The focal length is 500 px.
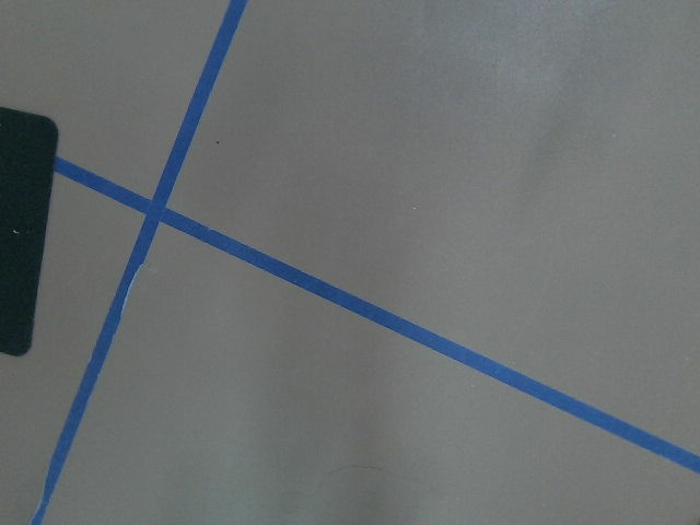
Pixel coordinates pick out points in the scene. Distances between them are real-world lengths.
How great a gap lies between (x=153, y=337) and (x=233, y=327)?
56 millimetres

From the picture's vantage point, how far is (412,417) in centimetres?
32.7

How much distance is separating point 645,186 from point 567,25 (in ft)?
0.339

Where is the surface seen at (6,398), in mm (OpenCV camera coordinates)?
(-245, 98, 357)

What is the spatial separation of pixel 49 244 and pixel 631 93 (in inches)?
14.80

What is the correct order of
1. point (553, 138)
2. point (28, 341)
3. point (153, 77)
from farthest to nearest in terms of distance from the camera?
1. point (28, 341)
2. point (153, 77)
3. point (553, 138)

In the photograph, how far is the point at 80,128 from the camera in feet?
1.067

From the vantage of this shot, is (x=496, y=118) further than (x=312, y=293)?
No

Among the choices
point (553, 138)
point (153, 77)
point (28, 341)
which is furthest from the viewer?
point (28, 341)

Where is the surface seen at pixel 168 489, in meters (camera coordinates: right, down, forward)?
(-0.127, 0.160, 0.353)

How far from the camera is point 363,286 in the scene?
0.319 metres

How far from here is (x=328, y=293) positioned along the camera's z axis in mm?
322

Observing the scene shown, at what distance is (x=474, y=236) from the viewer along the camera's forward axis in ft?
1.010

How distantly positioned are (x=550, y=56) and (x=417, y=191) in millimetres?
108

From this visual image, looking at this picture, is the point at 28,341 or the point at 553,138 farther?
the point at 28,341

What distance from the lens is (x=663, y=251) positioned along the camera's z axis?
11.70 inches

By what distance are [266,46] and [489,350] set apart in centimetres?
23.2

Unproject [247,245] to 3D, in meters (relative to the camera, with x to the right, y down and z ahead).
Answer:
(-0.066, -0.010, 0.324)

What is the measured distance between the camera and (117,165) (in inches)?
12.83

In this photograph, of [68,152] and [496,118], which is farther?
[68,152]

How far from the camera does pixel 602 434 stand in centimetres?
31.5

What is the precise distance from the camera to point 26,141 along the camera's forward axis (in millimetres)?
330

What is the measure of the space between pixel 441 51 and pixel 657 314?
20.3cm
